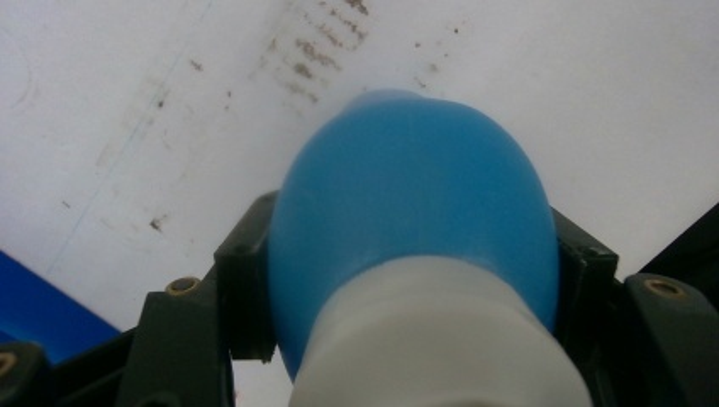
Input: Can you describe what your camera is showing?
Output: Black gripper fingers hold a rounded blue object with a whitish top above a white surface with dark smudges and specks, with something blue at the left edge.
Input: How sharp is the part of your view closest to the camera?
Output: The nearest part is blurry, while the surface further away looks somewhat clearer.
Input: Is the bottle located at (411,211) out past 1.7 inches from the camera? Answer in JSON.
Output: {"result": true}
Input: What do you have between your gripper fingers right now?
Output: A rounded blue object with a whitish top is held between the black fingers.
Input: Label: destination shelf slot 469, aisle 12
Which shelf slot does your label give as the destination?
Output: Slot 469
